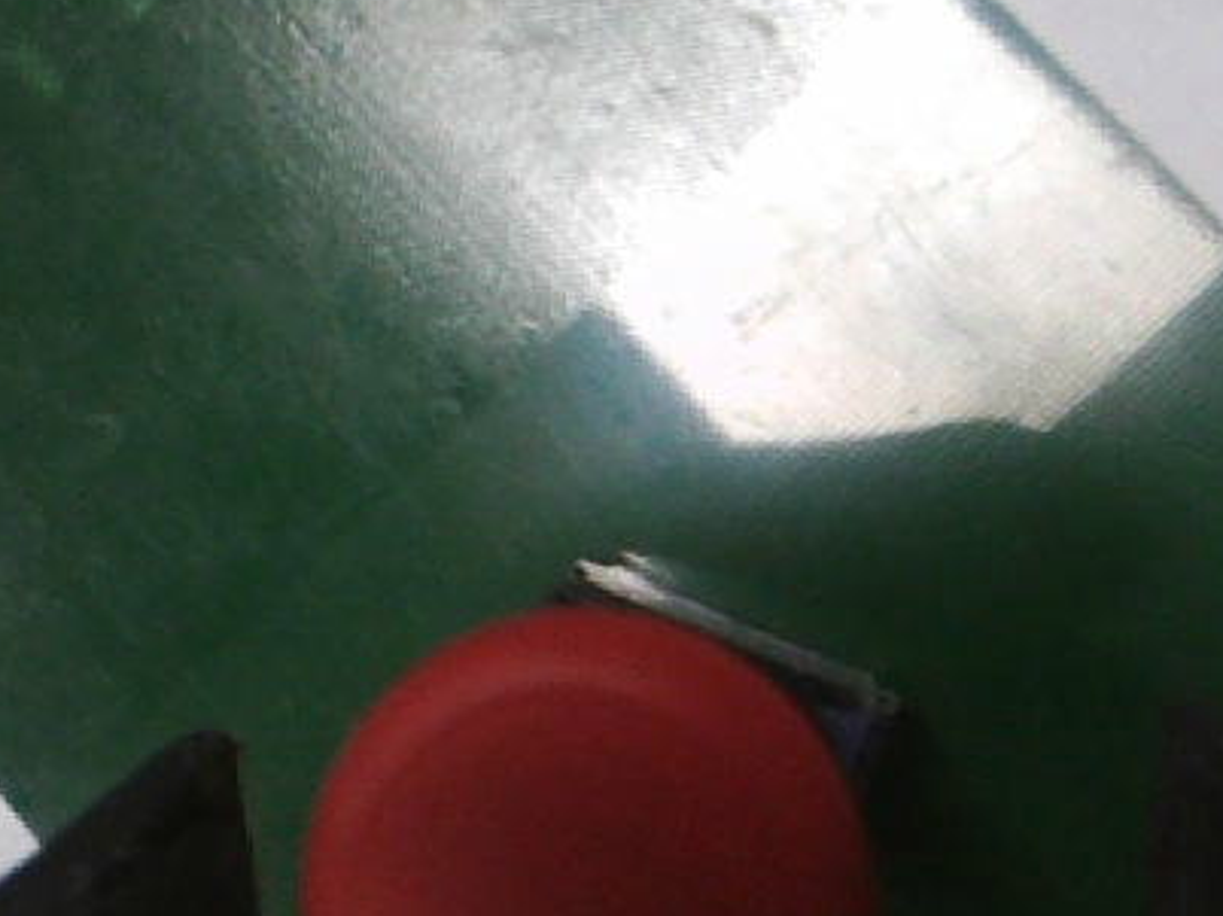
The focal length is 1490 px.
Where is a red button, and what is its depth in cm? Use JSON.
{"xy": [588, 887], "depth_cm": 10.4}
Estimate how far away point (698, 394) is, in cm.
17.0
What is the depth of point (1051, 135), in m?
0.17
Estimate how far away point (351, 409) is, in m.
0.17
